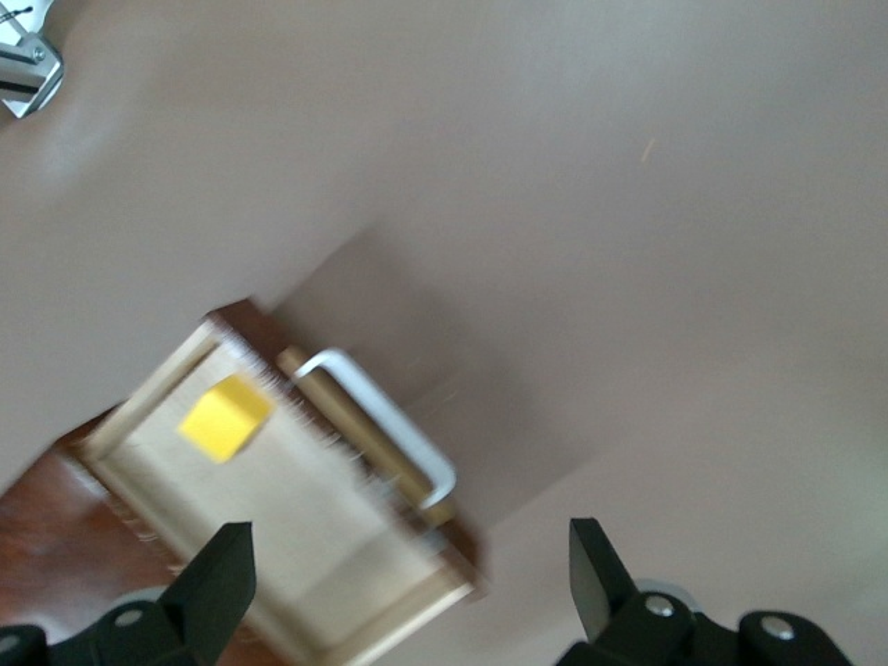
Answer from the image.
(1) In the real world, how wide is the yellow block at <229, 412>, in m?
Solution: roughly 0.07m
